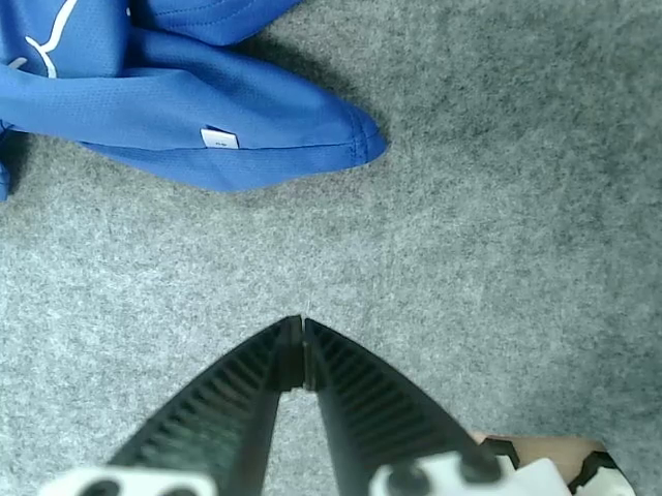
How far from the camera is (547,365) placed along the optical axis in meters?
0.234

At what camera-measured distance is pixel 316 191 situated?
0.747ft

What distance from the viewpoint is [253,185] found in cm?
21.5

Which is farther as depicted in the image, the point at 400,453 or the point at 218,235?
the point at 218,235

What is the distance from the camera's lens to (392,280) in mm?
233

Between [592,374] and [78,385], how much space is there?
278mm

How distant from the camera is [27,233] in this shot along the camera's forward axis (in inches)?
9.88

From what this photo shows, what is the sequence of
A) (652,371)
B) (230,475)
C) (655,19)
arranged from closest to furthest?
(230,475) → (655,19) → (652,371)

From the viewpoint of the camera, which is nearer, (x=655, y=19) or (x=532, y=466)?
(x=655, y=19)

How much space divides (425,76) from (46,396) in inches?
10.75

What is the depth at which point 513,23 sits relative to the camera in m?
0.202

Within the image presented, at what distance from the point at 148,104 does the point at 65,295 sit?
0.136m

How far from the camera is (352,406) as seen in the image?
0.318 ft

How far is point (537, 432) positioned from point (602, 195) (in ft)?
0.402

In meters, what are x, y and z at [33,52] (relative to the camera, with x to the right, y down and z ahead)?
(-0.117, -0.078, 0.183)

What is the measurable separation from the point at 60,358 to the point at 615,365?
0.974 ft

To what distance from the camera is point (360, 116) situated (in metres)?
0.203

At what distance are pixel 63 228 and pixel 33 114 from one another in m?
0.081

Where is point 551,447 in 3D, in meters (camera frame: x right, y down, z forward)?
(0.117, 0.105, 0.247)

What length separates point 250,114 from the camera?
18.7cm

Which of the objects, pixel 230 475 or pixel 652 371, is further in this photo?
pixel 652 371

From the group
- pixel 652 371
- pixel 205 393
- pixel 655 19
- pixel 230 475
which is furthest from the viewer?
pixel 652 371

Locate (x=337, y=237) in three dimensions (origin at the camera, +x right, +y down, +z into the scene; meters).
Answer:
(0.004, -0.006, 0.232)
